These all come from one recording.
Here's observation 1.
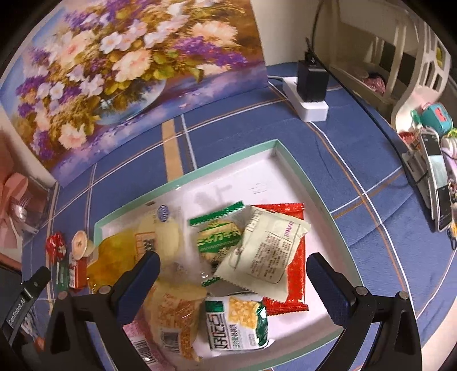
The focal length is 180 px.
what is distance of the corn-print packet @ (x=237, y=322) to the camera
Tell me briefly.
Around 12.7 cm.
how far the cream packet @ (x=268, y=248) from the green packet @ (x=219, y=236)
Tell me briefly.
About 5.2 cm.
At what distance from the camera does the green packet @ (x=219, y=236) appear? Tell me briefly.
About 17.3 cm from the camera.
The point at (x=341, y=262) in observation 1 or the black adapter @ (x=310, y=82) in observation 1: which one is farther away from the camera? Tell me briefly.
The black adapter @ (x=310, y=82) in observation 1, it's more distant.
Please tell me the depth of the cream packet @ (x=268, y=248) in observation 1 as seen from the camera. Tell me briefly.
About 14.7 cm from the camera.
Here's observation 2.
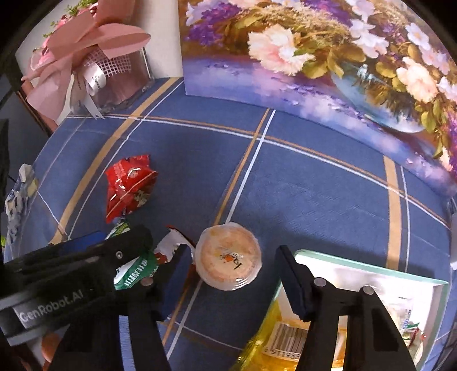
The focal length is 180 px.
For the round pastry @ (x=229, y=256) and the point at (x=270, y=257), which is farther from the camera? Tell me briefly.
It would be the point at (x=270, y=257).
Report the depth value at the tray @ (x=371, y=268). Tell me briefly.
The camera is 10.9 cm from the tray @ (x=371, y=268).
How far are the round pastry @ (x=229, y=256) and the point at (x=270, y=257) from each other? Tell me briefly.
Around 4.9 cm, point to point.
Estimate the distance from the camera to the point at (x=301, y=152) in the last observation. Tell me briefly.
Estimated at 19.6 cm.
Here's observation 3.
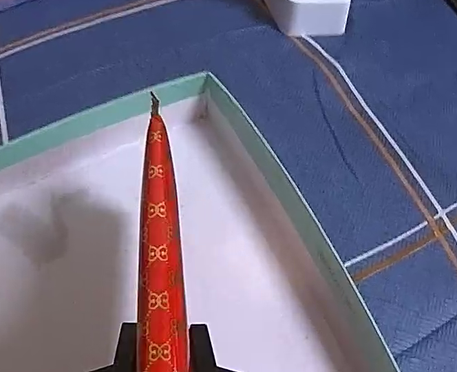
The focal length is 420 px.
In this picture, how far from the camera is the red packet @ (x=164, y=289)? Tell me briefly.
Close to 9.6 cm.
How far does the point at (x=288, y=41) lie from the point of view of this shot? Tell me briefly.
I'd estimate 26.8 cm.
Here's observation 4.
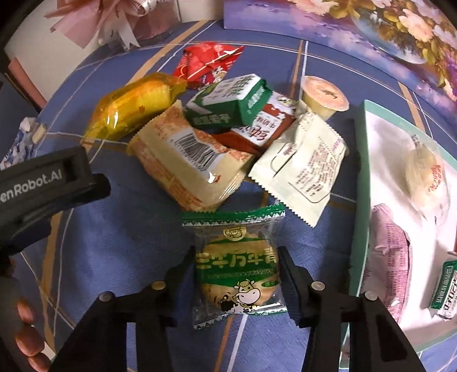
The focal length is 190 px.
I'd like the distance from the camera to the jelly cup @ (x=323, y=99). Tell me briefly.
The camera is 12.7 cm from the jelly cup @ (x=323, y=99).
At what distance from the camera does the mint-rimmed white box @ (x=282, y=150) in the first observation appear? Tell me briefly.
Estimated at 20.2 cm.
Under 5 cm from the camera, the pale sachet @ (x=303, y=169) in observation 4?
no
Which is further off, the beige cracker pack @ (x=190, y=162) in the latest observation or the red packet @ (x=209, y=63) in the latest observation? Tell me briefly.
The red packet lies farther out.
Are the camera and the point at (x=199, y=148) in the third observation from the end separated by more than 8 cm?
yes
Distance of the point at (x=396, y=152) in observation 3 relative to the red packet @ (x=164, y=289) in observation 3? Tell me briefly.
About 17.3 cm.
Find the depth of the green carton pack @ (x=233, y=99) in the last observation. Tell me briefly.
It's roughly 11.4 cm from the lens.
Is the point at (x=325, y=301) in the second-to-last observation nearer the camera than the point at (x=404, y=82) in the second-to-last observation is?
yes
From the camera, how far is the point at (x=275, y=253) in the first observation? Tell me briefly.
14.5 cm from the camera.
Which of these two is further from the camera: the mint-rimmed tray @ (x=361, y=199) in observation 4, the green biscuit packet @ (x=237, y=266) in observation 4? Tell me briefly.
The mint-rimmed tray is the farther one.
